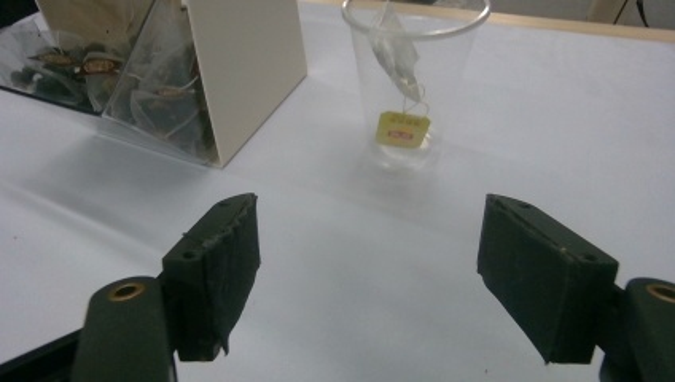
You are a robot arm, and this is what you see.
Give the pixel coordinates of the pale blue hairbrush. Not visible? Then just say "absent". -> absent
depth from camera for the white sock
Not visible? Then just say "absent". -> absent
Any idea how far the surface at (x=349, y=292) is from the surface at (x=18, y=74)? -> About 223 mm apart.
